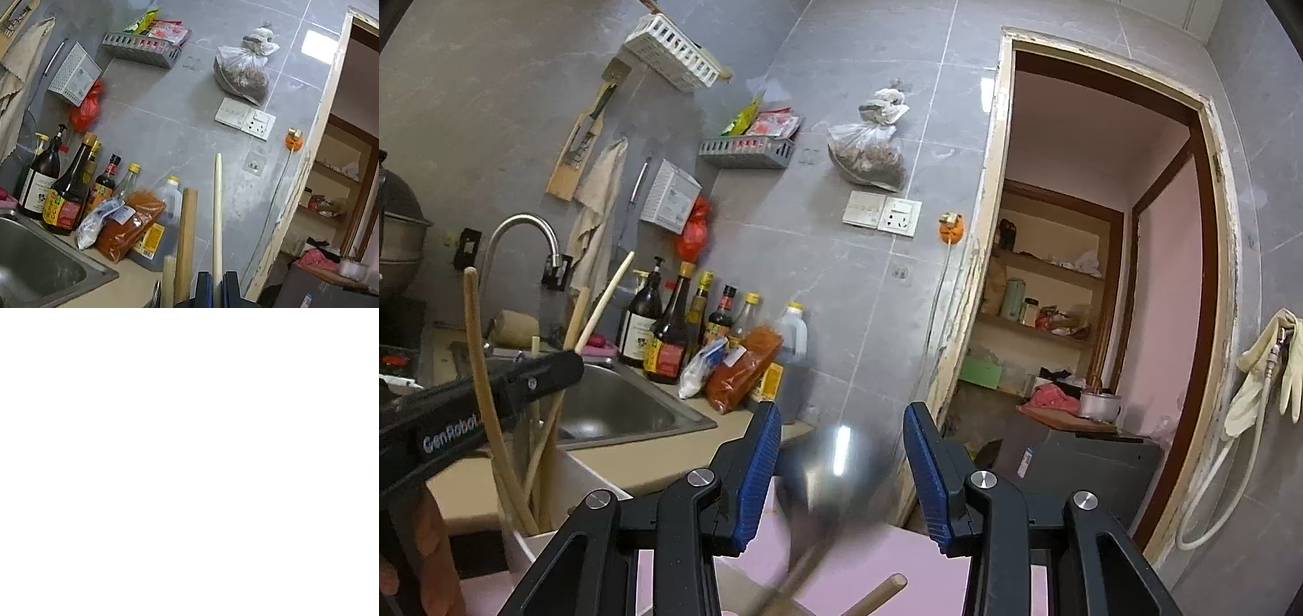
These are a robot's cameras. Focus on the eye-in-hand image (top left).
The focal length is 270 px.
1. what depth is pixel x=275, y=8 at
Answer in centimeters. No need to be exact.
90 cm.
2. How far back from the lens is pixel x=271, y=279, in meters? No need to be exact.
1.80 m.
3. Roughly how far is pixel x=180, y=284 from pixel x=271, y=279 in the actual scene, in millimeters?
2011 mm.
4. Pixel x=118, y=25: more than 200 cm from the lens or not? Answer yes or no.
No.
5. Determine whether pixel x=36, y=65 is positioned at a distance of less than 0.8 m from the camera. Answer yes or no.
Yes.
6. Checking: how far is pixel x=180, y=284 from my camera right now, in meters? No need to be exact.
0.11 m.
